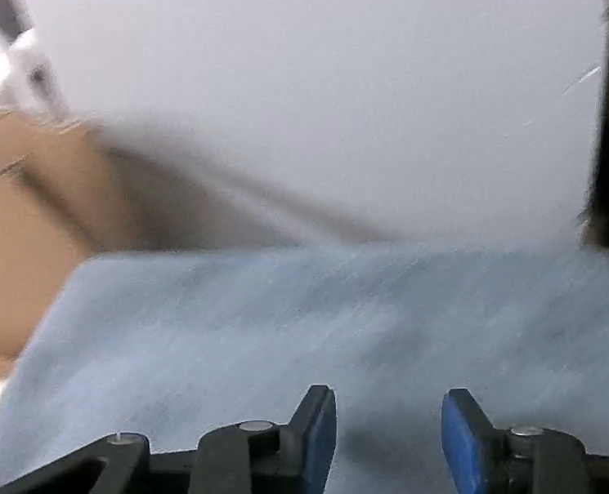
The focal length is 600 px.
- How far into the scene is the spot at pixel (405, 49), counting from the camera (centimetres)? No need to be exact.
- 21cm or so.
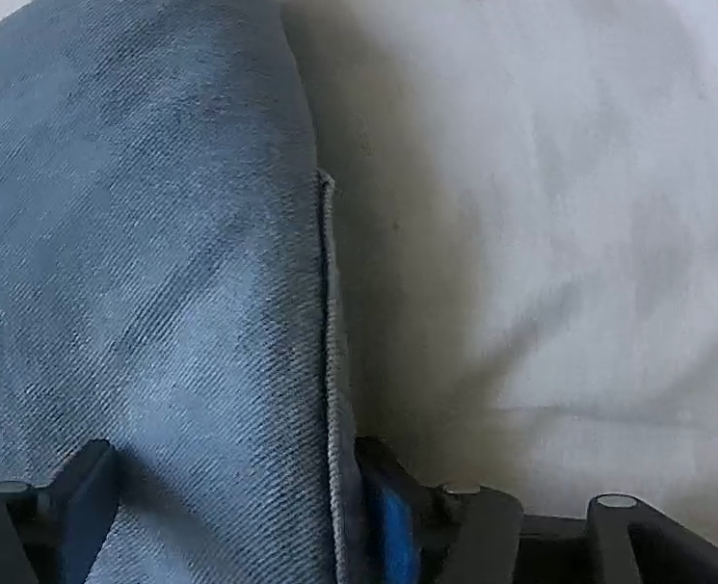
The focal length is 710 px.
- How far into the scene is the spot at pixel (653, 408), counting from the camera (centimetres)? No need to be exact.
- 13cm or so.
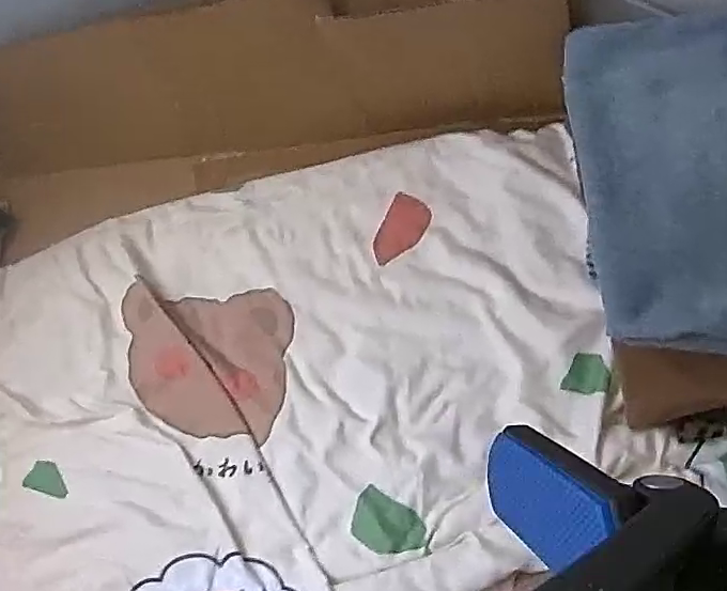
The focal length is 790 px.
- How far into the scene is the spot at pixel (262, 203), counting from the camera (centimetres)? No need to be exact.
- 83cm or so.
